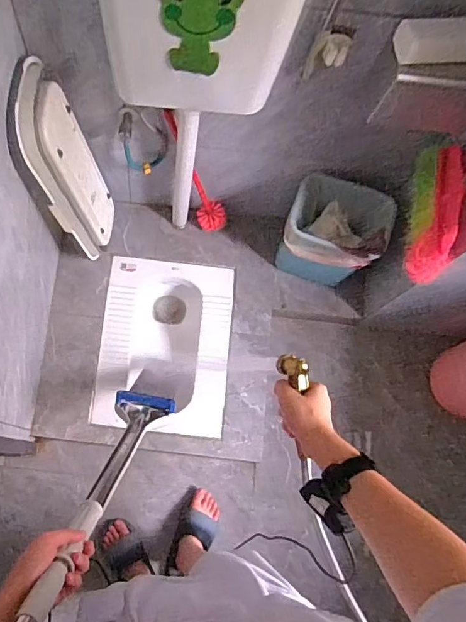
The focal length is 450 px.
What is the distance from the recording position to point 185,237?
60.70 inches

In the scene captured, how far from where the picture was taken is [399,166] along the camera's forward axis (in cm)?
126.3

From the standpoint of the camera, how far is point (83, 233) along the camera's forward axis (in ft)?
4.145

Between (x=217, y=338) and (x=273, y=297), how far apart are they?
0.252 meters

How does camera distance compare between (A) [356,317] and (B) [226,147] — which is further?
(A) [356,317]

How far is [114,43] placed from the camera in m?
0.873

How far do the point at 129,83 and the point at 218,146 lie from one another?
0.411 m

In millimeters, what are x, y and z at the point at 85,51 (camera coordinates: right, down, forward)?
(-337, -556, 1027)

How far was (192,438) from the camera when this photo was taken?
1338 mm

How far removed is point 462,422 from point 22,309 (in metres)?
1.400

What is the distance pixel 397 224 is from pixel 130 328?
32.08 inches

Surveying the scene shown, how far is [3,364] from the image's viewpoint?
98.3cm

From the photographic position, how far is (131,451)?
2.699ft

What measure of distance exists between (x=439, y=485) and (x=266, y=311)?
2.758 feet

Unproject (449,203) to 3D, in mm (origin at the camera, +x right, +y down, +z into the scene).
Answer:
(454, -218, 1131)

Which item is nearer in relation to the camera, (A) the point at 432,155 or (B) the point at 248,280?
(A) the point at 432,155

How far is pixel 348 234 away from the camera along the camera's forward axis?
1.427 meters

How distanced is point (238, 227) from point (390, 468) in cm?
95.5

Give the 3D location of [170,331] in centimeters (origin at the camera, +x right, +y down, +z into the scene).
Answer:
(-23.7, 8.6, 158.1)

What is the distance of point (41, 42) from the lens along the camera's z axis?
1.001 m

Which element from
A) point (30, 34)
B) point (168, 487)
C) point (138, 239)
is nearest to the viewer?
point (30, 34)

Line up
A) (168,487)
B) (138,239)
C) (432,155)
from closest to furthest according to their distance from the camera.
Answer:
(432,155) → (168,487) → (138,239)

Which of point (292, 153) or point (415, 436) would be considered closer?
point (292, 153)
